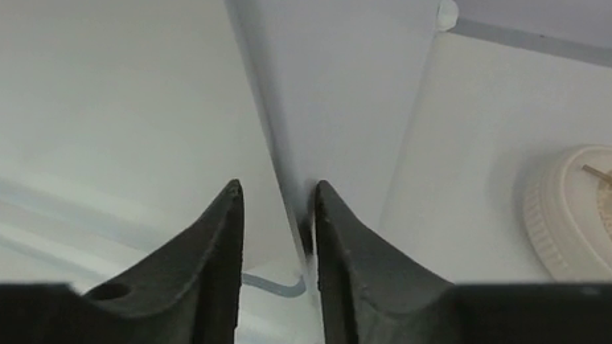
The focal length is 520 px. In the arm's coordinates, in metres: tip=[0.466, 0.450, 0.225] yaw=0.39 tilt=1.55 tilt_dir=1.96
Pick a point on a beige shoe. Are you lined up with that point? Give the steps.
Beige shoe: pixel (611, 215)
Spot straight below the gripper: (277, 195)
Gap right in the image ≈ 0.167 m
Gap up in the image ≈ 0.059 m (measured in the arm's xy plane; from this camera angle, the point appears below the landing spot)
Image right, in the arm's axes = (cos(yaw), sin(yaw)) = (cos(0.39), sin(0.39)) = (0.925, 0.380)
Image up, in the arm's axes = (-sin(yaw), cos(yaw)) = (-0.380, 0.925)
Move = gap right × image right + gap up × image up = 0.167 × (0.925, 0.380) + 0.059 × (-0.380, 0.925) = (0.132, 0.118) m
Target = tip + move = (0.466, 0.450) + (0.132, 0.118) = (0.598, 0.568) m
Length of the move = √(0.132² + 0.118²) = 0.177 m
Lined up (within 0.02 m)? 0.177 ≥ 0.02, so no
